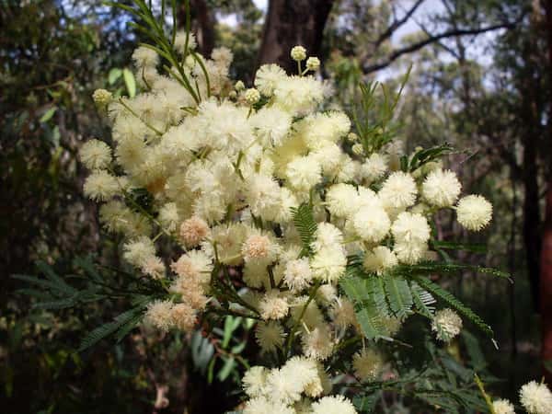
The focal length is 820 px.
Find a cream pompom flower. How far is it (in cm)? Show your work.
Pixel: (410, 228)
Edge pixels: (391, 226), (430, 230)
Size in pixels = √((430 - 391)² + (230 - 226)²) = 39 px
True size ≈ 1.2 cm
Distance = focal length × true size / size in pixels = 820 × 1.2 / 39 = 25.2 cm
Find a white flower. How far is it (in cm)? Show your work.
Pixel: (298, 94)
Edge pixels: (274, 97), (323, 91)
Size in pixels = √((323 - 274)² + (97 - 91)²) = 49 px
True size ≈ 1.6 cm
Distance = focal length × true size / size in pixels = 820 × 1.6 / 49 = 26.8 cm
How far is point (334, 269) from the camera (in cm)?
24.2
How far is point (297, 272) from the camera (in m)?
0.25
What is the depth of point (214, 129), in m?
0.24
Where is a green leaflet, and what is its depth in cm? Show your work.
Pixel: (444, 269)
Edge pixels: (394, 268), (510, 275)
Size in pixels = √((510 - 394)² + (275 - 268)²) = 116 px
True size ≈ 3.5 cm
Distance = focal length × true size / size in pixels = 820 × 3.5 / 116 = 24.7 cm
